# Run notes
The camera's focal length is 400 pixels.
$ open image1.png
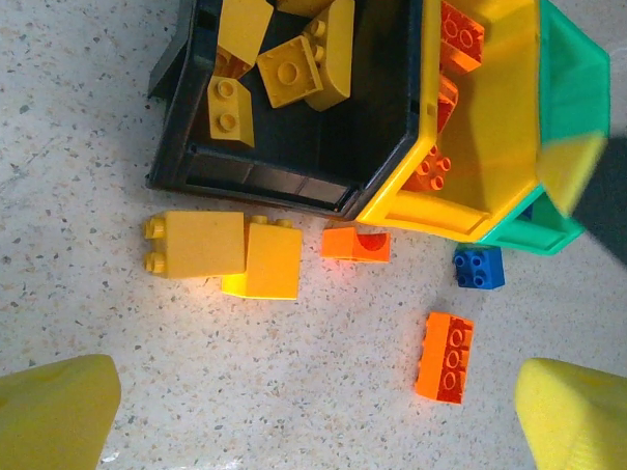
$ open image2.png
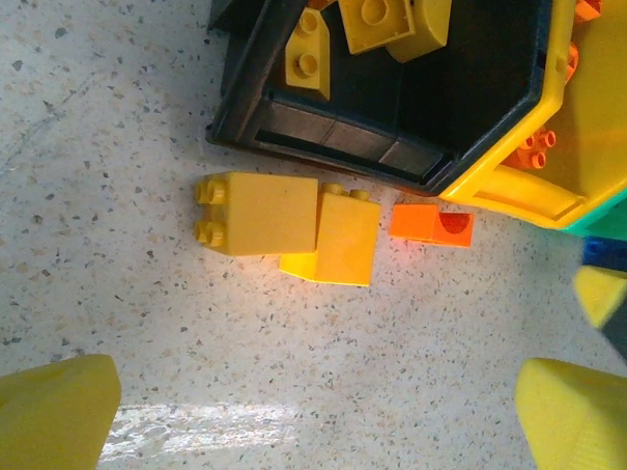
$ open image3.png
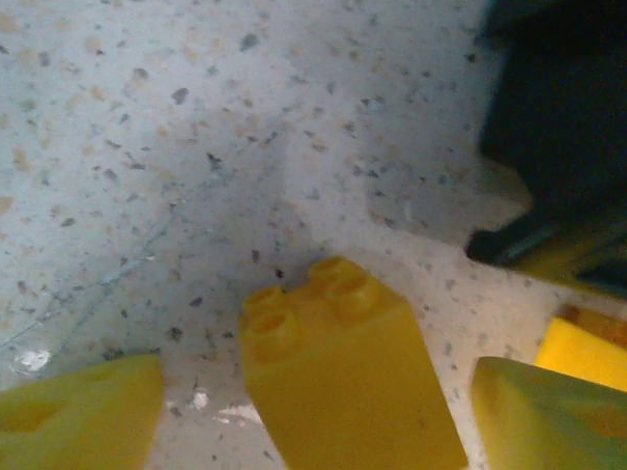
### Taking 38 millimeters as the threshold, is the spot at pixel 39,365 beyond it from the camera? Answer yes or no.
Yes

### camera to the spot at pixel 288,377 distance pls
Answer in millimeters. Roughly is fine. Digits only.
69

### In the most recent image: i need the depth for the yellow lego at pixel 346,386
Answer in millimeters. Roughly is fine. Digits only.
71

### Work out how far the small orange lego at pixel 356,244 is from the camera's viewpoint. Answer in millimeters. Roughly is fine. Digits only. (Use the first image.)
244

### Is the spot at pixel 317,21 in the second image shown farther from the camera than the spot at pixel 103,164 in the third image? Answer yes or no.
Yes

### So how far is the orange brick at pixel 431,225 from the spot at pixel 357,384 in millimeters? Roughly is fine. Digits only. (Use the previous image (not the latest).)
98

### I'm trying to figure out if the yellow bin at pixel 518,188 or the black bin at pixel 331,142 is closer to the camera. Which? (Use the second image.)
black bin

